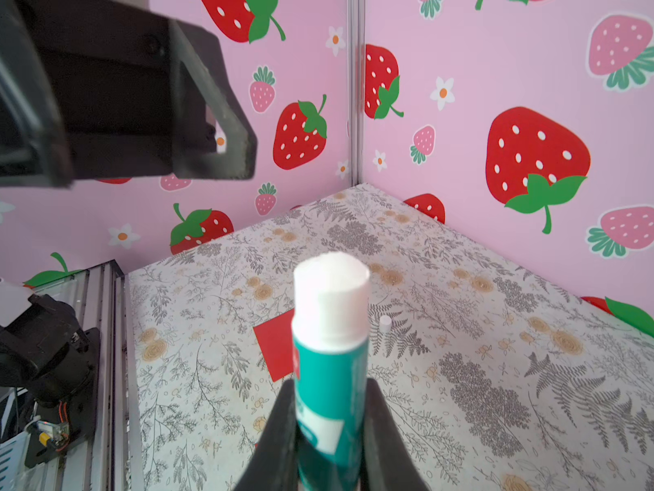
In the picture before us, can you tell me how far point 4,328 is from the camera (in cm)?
34.0

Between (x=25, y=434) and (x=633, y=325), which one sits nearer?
(x=25, y=434)

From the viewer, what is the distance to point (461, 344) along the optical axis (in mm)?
451

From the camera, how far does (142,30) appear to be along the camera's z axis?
0.371ft

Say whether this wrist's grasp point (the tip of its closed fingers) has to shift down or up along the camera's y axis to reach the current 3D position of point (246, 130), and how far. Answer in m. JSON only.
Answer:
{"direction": "up", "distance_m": 0.096}

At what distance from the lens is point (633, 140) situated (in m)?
0.39

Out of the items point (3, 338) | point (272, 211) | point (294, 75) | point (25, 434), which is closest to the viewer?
point (3, 338)

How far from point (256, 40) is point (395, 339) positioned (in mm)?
675

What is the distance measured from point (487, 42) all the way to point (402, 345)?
0.54 m

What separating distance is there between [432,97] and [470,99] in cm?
9.5

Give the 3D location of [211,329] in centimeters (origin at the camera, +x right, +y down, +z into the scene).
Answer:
(-21.1, 14.3, 50.7)

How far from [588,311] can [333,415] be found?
0.62 metres

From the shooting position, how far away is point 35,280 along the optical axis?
61.5cm

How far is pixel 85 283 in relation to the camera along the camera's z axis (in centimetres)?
62.1

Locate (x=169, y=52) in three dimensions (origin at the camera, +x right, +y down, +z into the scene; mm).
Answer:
(-70, -80, 122)

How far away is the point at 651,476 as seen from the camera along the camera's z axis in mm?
311

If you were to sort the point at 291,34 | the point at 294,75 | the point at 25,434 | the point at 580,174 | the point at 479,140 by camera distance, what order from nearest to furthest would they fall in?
the point at 25,434 < the point at 580,174 < the point at 479,140 < the point at 291,34 < the point at 294,75

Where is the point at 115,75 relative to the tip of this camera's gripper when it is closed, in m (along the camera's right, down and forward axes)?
(-0.091, -0.116, 0.019)

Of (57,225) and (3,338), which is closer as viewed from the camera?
(3,338)

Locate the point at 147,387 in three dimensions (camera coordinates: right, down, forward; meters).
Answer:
(-0.277, 0.205, 0.429)

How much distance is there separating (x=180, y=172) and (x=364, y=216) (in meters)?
0.66

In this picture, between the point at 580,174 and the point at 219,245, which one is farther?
the point at 219,245

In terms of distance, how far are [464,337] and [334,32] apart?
29.32 inches

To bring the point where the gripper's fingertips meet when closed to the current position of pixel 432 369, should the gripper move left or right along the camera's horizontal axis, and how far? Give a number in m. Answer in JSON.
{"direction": "right", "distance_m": 0.160}

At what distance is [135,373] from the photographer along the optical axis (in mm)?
448

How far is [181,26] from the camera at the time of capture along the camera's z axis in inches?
4.55

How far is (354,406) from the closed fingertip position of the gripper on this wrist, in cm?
3.1
